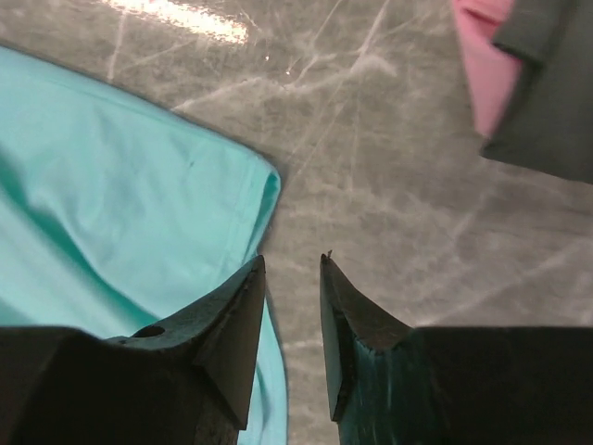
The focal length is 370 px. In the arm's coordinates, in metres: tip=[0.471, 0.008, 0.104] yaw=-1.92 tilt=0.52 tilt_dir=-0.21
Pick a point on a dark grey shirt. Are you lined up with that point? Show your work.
Dark grey shirt: pixel (556, 93)
Where the gripper would land: (306, 203)
Error right in the picture ~ 0.103 m
Error up in the picture ~ 0.067 m
Picture right, in the arm's axes = (cos(yaw), sin(yaw)) = (cos(-1.92), sin(-1.92)) = (-0.342, -0.940)
Picture up, in the arm's axes = (-sin(yaw), cos(yaw)) = (0.940, -0.342)
Move = error right * picture right + error up * picture up = 0.103 * (-0.342, -0.940) + 0.067 * (0.940, -0.342) = (0.028, -0.120) m
New position = tip + move = (0.471, 0.008) + (0.028, -0.120) = (0.499, -0.112) m
Length of the move = sqrt(0.028**2 + (-0.120)**2) = 0.123 m
Lined up (within 0.02 m)? 0.123 >= 0.02, so no
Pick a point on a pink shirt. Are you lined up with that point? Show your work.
Pink shirt: pixel (486, 65)
Where the gripper would land: (306, 203)
Error right in the picture ~ 0.085 m
Error up in the picture ~ 0.079 m
Picture right, in the arm's axes = (cos(yaw), sin(yaw)) = (cos(-1.92), sin(-1.92)) = (-0.342, -0.940)
Picture up, in the arm's axes = (-sin(yaw), cos(yaw)) = (0.940, -0.342)
Move = error right * picture right + error up * picture up = 0.085 * (-0.342, -0.940) + 0.079 * (0.940, -0.342) = (0.045, -0.107) m
New position = tip + move = (0.471, 0.008) + (0.045, -0.107) = (0.516, -0.099) m
Length of the move = sqrt(0.045**2 + (-0.107)**2) = 0.116 m
Lined up (within 0.02 m)? 0.116 >= 0.02, so no
